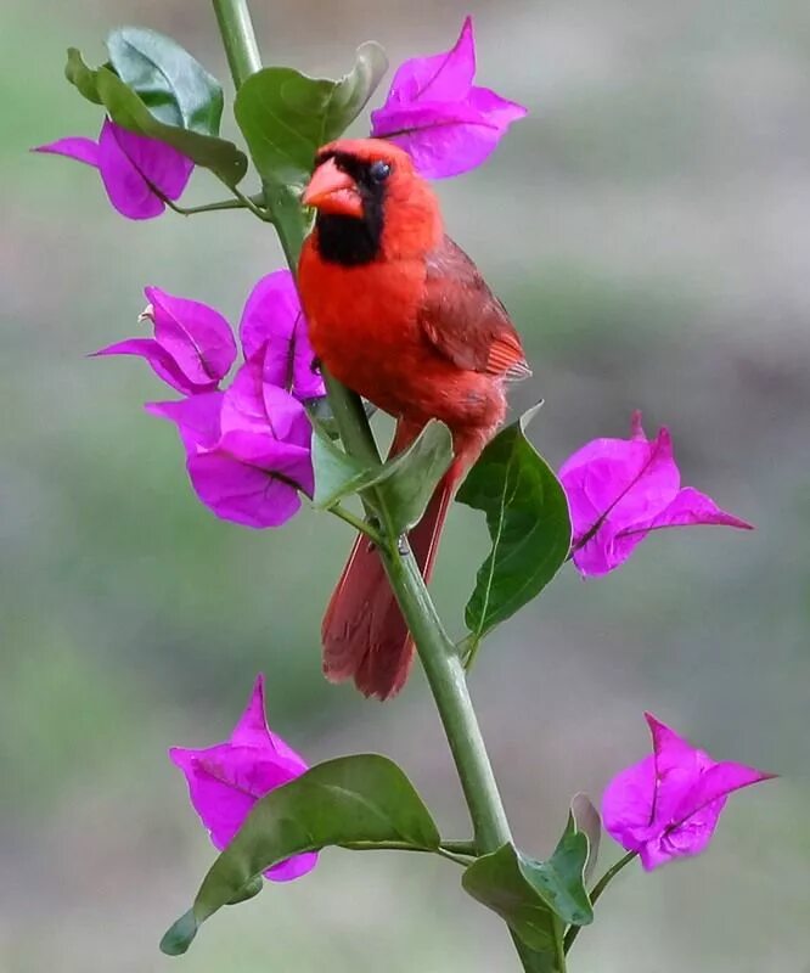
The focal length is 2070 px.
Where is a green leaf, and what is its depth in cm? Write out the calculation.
Pixel: (311, 827)
Opposite edges: (161, 941), (406, 779)
Size in pixels = √((406 - 161)² + (941 - 779)²) = 294 px
Actual size ≈ 10.0 cm
Distance = focal length · actual size / size in pixels = 2070 · 10.0 / 294 = 70.4 cm
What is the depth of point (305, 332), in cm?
81.3
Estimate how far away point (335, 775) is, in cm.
69.9
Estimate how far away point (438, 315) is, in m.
0.88
